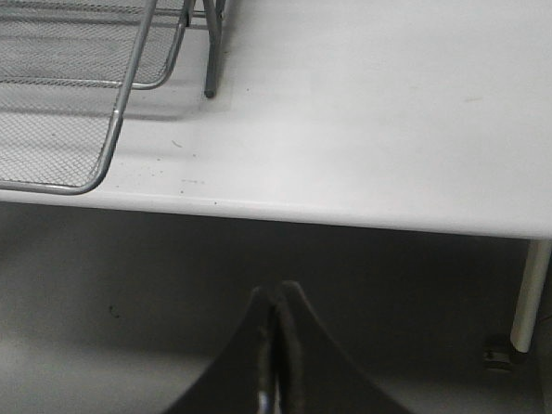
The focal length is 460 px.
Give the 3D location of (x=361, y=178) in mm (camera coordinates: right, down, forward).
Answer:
(73, -24, 393)

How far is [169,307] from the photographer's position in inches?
43.50

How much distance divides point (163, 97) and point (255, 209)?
15.1 centimetres

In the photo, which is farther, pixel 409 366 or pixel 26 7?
pixel 409 366

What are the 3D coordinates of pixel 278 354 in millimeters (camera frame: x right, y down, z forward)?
(1, 28, 88)

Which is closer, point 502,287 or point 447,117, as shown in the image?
point 447,117

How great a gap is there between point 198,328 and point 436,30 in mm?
848

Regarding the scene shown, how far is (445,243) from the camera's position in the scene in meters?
1.092

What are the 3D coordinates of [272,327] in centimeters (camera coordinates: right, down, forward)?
(-0.1, 2.3, 9.0)

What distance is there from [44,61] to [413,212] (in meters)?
0.387

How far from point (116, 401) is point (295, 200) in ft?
2.821

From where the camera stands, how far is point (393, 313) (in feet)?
3.438

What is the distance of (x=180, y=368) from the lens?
1.048 metres

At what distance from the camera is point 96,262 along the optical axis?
45.82 inches

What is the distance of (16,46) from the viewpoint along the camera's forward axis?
0.472m

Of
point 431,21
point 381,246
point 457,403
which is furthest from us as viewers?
point 381,246

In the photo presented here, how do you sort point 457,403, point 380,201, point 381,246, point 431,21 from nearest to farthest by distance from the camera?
point 380,201
point 431,21
point 457,403
point 381,246

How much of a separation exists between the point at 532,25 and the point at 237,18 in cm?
29.4

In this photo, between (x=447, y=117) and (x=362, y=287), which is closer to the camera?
(x=447, y=117)

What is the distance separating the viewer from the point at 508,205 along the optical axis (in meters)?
0.376

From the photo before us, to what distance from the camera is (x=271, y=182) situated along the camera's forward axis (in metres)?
0.397

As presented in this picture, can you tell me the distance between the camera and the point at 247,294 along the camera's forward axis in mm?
1101

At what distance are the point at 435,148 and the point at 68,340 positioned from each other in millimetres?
1007
